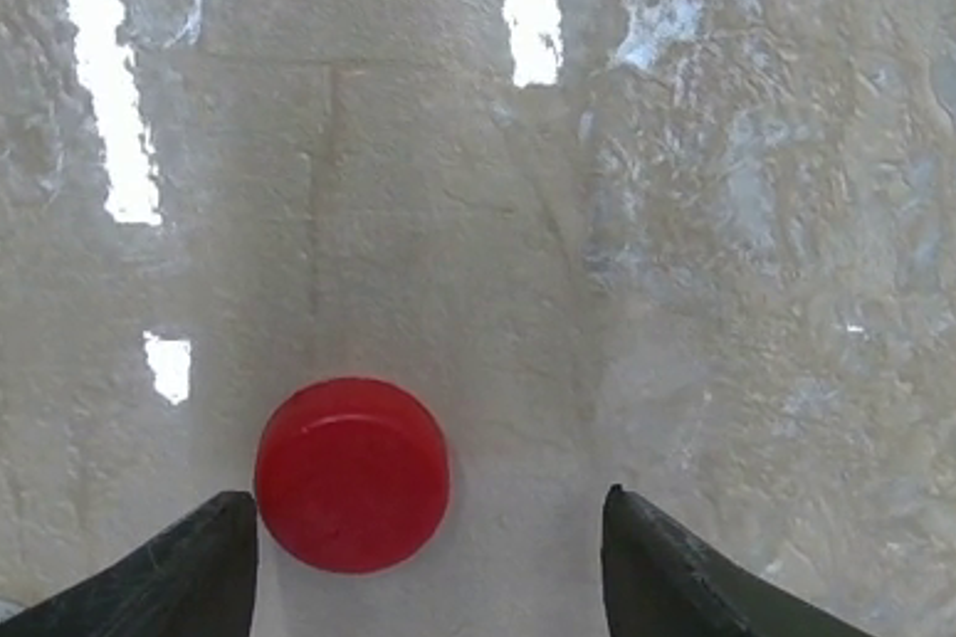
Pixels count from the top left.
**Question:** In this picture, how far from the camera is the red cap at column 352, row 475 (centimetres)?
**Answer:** 15.5 centimetres

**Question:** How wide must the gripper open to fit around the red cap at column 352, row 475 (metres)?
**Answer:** 0.031 metres

